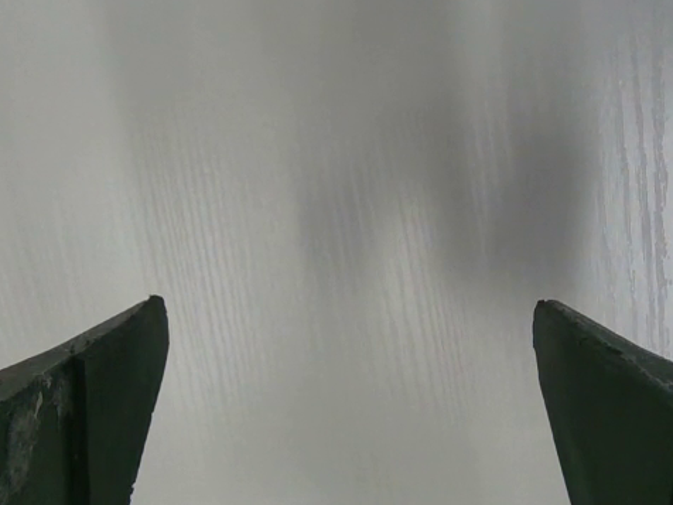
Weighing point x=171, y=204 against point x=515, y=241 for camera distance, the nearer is point x=515, y=241.
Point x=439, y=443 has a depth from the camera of 220mm.
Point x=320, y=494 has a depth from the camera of 240mm.
